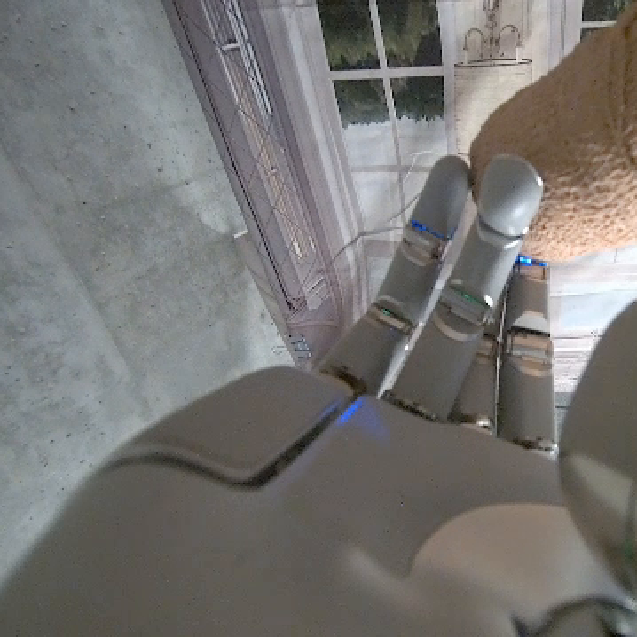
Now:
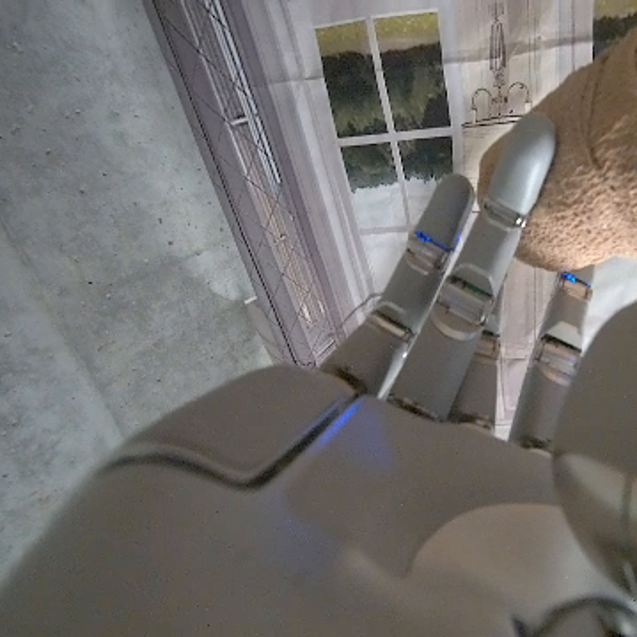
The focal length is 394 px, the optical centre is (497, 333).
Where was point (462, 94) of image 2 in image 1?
[454, 33]
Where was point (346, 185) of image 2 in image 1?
[338, 120]
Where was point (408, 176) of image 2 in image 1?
[400, 115]
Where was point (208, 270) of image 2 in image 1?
[197, 201]
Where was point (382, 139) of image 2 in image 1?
[374, 75]
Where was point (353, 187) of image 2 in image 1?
[345, 122]
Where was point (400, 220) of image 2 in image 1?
[390, 160]
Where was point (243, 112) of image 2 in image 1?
[235, 37]
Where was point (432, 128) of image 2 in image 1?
[424, 67]
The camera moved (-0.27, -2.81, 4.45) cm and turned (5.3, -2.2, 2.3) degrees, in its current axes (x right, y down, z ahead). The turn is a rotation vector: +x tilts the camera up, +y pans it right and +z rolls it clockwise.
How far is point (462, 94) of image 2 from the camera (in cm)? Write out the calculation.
In image 1: (454, 33)
Lens distortion: small, but non-square pixels can throw off triangulation
Estimated depth ≈ 52.6 cm
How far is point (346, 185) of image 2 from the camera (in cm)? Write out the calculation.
In image 1: (338, 120)
Lens distortion: small, but non-square pixels can throw off triangulation
Estimated depth ≈ 59.7 cm
